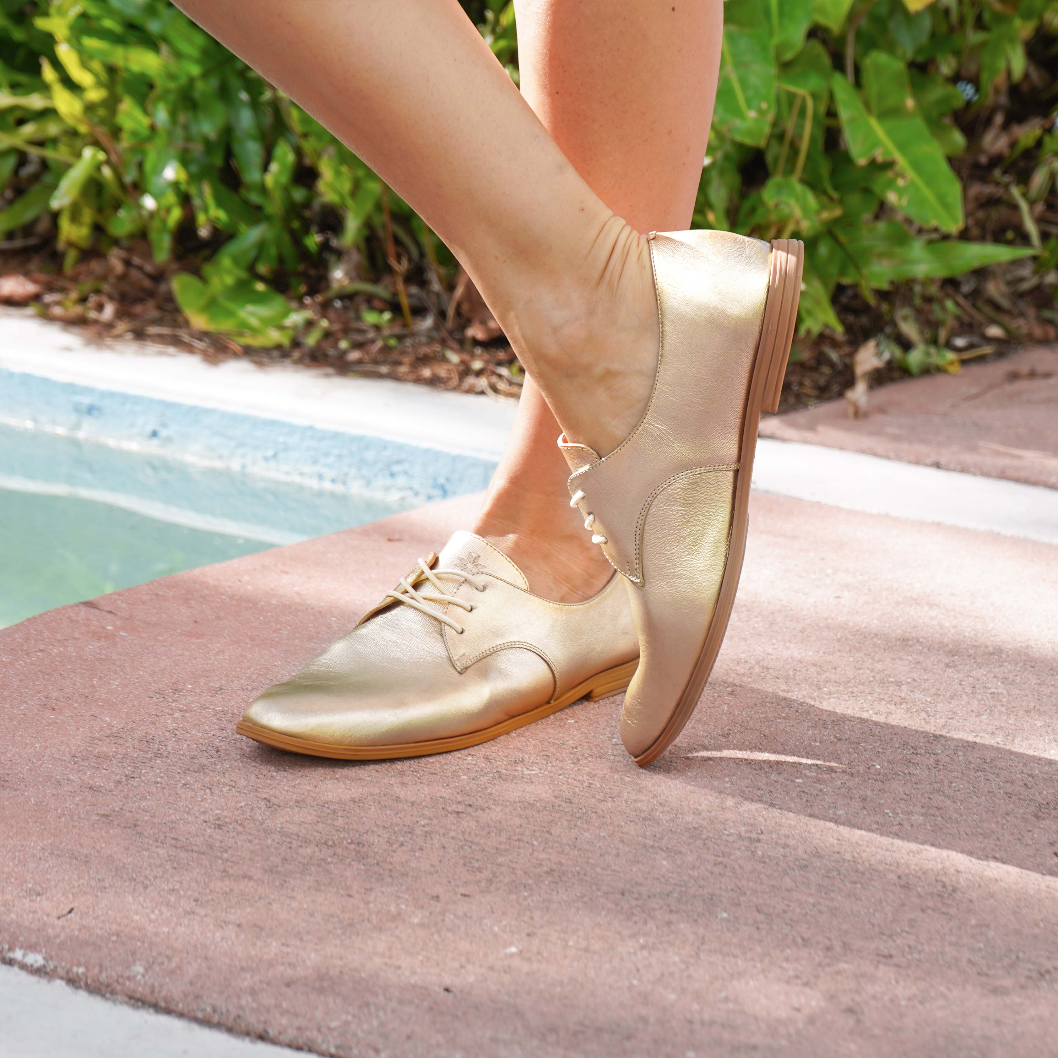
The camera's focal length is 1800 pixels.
Question: What is the distance between the camera and the shoe rubber sole at x=743, y=476 (centimeters)?
Answer: 87.5 cm

Question: Please determine how far apart the shoe rubber sole at x=743, y=476 and pixel x=667, y=524 are. [centimeters]
Answer: 4.4 cm

Question: In this picture, how far from the camera is the gold leather shoe on raised foot at x=690, y=464 (centimeters)?
Answer: 86.8 cm

